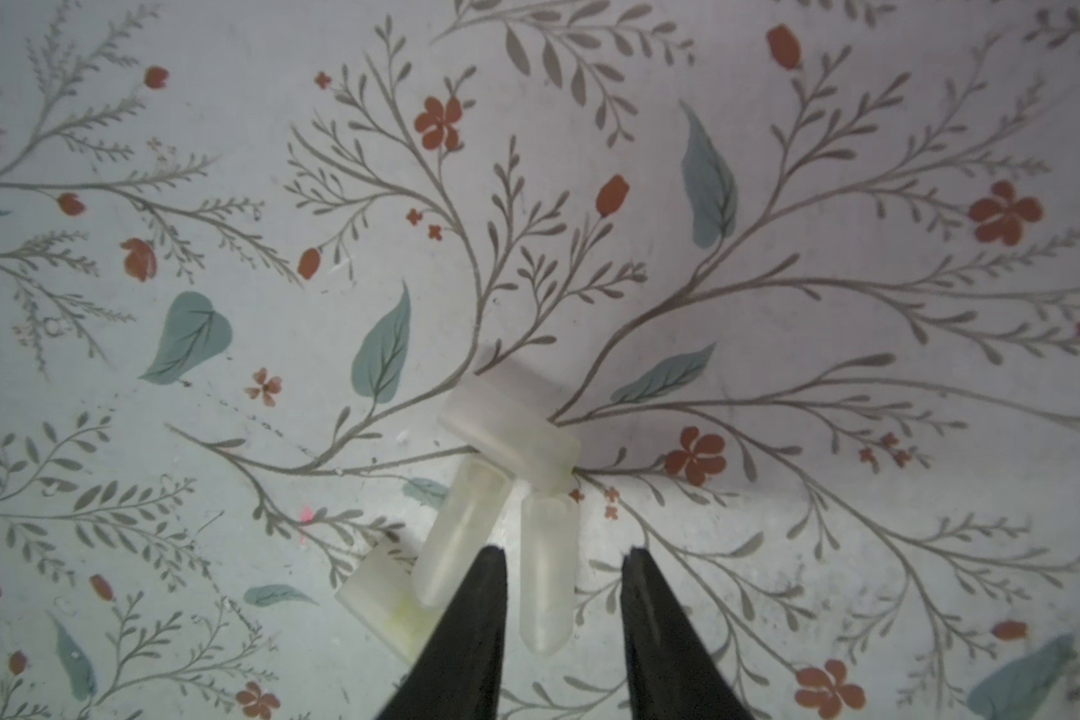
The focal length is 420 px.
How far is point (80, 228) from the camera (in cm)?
12.4
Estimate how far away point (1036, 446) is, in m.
0.107
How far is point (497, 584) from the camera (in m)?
0.084
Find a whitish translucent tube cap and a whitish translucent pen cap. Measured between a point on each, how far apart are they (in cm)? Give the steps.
Whitish translucent tube cap: pixel (482, 416), depth ~ 11.6 cm
Whitish translucent pen cap: pixel (550, 510), depth ~ 11.8 cm
Offset in the image plane ~ 3.1 cm
Depth offset = 11.8 - 11.6 = 0.2 cm
Straight-line distance = sqrt(offset in the image plane**2 + depth offset**2) = sqrt(3.1**2 + 0.2**2) = 3.1 cm
